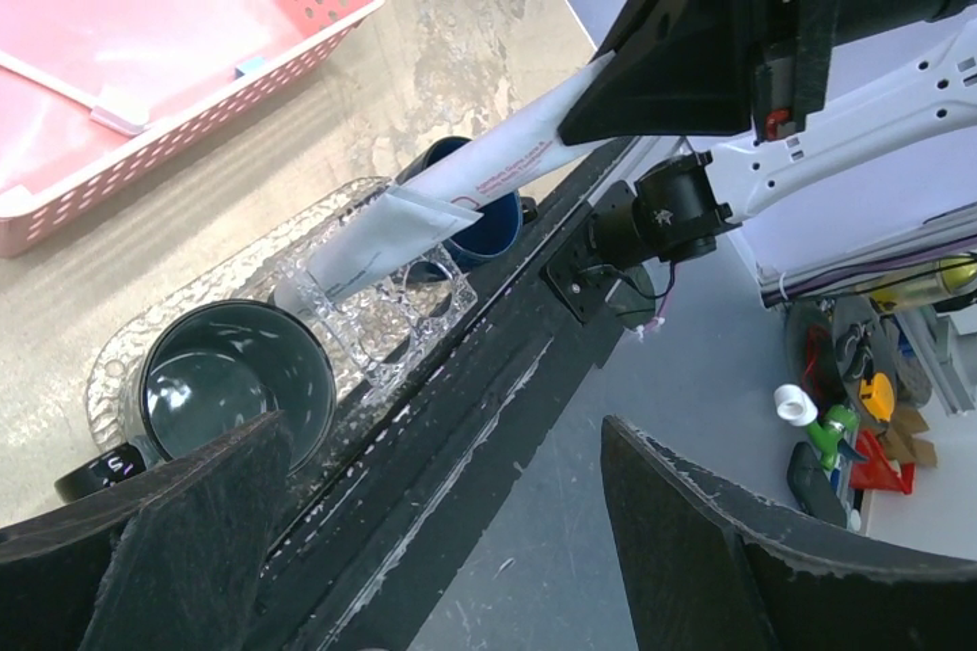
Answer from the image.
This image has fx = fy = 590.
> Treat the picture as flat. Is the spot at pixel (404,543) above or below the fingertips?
below
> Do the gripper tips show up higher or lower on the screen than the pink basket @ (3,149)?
lower
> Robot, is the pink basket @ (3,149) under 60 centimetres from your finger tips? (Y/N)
Y
